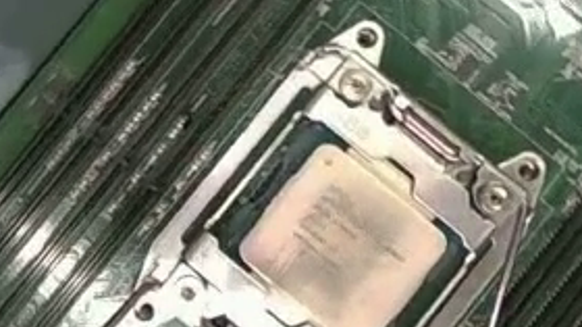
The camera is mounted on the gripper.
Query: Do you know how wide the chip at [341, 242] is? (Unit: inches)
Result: Approx. 1.7 inches.
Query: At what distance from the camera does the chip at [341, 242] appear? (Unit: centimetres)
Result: Approx. 21.2 centimetres.
